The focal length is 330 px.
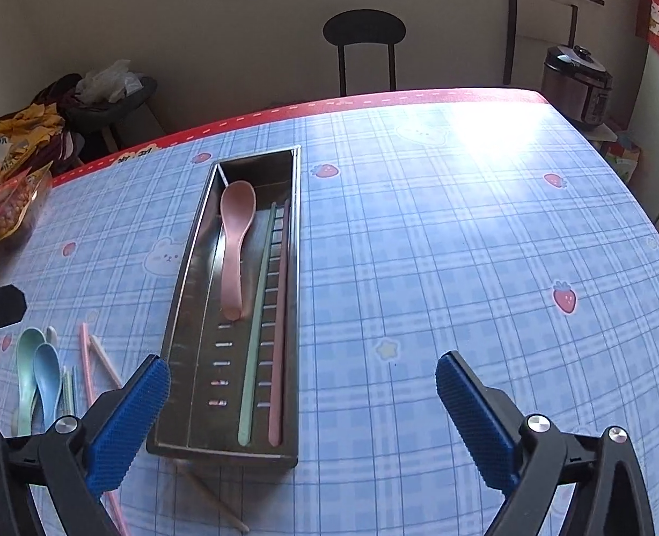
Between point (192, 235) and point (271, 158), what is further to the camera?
point (271, 158)

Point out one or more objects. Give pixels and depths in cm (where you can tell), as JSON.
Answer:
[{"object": "black stool", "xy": [364, 27], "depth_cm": 78.5}, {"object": "pink spoon", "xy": [236, 242], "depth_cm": 28.3}, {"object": "long metal utensil tray", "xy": [196, 247], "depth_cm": 26.1}, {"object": "rice cooker", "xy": [577, 84]}, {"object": "green chopstick", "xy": [256, 328], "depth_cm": 24.8}, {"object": "green spoon", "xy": [27, 366], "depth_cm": 21.7}]

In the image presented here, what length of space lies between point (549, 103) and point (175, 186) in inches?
23.44

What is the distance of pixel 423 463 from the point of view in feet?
0.586

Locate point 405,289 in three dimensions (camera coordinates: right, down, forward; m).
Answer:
(0.061, 0.017, 0.256)

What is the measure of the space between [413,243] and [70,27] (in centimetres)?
139.4

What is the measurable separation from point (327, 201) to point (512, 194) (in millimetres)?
197

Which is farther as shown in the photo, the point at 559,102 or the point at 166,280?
the point at 559,102

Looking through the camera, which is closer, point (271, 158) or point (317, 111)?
point (271, 158)

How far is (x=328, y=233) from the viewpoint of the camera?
0.299 m

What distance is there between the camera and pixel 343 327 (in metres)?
0.244

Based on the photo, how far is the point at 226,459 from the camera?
0.158m

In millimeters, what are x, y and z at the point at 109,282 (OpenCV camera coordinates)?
(-235, 17, 299)

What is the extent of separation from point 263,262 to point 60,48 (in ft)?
4.411

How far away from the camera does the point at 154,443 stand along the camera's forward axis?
16.2cm

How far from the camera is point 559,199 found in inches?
11.45

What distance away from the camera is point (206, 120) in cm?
113.5

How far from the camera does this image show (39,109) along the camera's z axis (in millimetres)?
645
